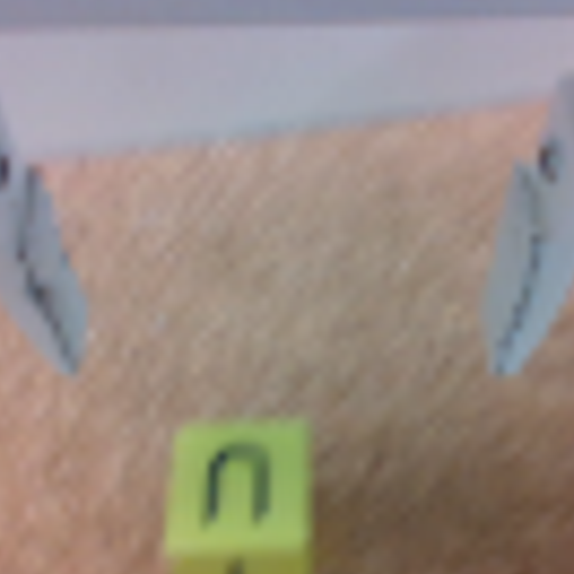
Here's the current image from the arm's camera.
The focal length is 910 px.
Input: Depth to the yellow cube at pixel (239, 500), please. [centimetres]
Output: 22.1cm
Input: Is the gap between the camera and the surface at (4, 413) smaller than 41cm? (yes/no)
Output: yes
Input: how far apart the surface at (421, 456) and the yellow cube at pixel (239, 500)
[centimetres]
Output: 6.7cm
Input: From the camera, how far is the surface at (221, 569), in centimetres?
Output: 22.1cm
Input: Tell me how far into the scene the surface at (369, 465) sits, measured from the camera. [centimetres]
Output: 26.4cm
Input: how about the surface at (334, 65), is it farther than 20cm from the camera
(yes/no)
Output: yes
